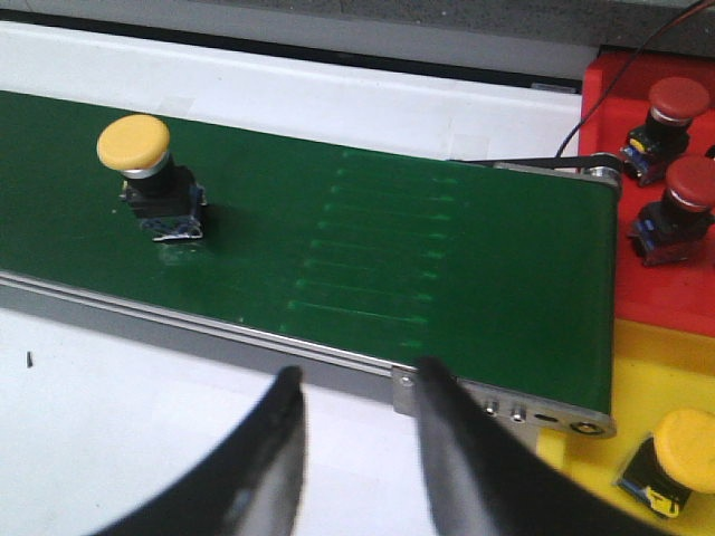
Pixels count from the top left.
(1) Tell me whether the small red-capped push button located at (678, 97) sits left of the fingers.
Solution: No.
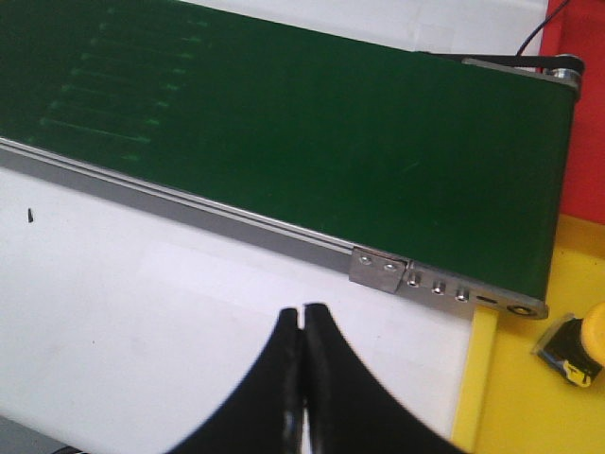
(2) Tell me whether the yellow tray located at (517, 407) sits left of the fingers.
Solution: No.
